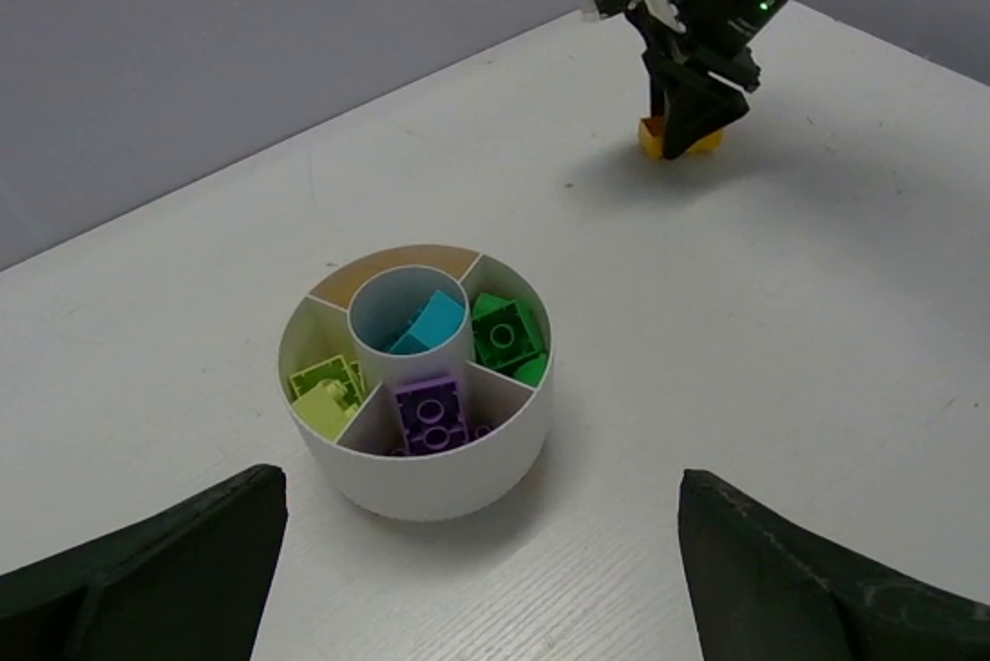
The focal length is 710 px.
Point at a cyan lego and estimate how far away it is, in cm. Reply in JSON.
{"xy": [418, 325], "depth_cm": 35.7}
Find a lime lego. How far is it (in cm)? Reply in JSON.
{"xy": [323, 383], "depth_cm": 38.6}
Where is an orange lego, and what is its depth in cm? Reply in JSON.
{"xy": [652, 142], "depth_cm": 59.8}
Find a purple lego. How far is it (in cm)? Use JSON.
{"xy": [431, 415], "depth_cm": 35.8}
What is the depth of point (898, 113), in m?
0.635
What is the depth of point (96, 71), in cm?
51.9
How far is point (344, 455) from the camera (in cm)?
34.8
